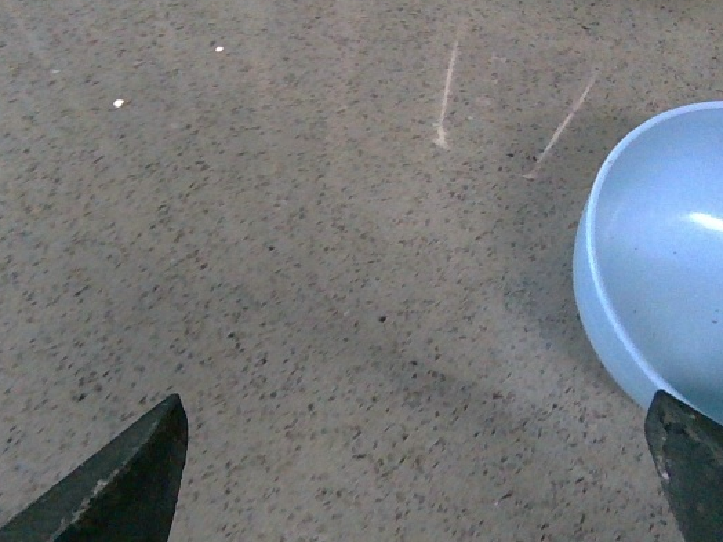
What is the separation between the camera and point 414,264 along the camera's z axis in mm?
233

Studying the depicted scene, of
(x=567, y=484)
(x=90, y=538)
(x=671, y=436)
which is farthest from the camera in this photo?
(x=567, y=484)

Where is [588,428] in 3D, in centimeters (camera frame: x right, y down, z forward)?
(8.6, 6.0, 20.6)

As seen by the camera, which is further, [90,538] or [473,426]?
[473,426]

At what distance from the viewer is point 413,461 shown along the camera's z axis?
7.76 inches

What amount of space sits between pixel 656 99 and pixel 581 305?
0.15m

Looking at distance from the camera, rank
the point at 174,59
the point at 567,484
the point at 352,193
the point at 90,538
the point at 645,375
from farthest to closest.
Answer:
the point at 174,59
the point at 352,193
the point at 567,484
the point at 645,375
the point at 90,538

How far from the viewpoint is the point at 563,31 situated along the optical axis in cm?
30.1

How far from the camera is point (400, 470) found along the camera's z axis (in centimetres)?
19.6

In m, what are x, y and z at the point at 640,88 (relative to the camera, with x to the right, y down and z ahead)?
(0.143, -0.093, 0.286)

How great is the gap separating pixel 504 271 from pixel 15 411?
0.20 m

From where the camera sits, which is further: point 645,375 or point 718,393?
point 718,393

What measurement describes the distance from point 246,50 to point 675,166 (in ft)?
0.68

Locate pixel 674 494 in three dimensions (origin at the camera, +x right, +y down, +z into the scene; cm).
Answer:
(5.2, 3.7, 9.0)

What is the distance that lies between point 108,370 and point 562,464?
17.4 centimetres

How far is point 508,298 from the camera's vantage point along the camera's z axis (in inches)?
8.99

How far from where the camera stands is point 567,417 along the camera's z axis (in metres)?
0.21

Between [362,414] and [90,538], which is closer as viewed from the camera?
[90,538]

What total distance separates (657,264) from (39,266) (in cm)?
26.1

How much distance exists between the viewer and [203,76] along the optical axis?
27.4 centimetres

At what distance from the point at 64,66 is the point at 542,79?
239 mm

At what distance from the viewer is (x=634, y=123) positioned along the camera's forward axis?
27.5cm

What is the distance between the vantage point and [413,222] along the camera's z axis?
0.24 meters
